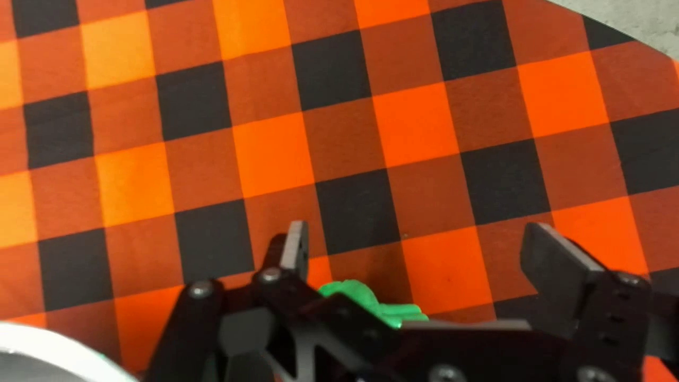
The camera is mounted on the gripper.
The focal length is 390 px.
[request] Kindly provide the distance between the spot at pixel (77,162) and the spot at pixel (341,85). In metres, please.
[reply] About 0.165 m
[request] Kindly provide the distance between the spot at pixel (105,65) and the spot at pixel (177,90). In metres, please.
[reply] About 0.049 m
[request] Kindly provide the distance between the spot at pixel (319,260) and the spot at pixel (512,121). In metres, please.
[reply] About 0.136 m
[request] What's the distance to the spot at pixel (369,188) from the camera position (metres)?
[reply] About 0.224 m
[request] How far from the camera would you say the spot at pixel (319,260) is (metres)?
[reply] About 0.222 m
[request] Depth reading at the spot at pixel (341,85) (metres)?
[reply] About 0.231 m
[request] If I'm looking through this camera, how far away is the spot at pixel (177,90) (metres)?
[reply] About 0.236 m
[request] Estimate the distance between the camera and the spot at pixel (512,121). In metres, please.
[reply] About 0.223 m
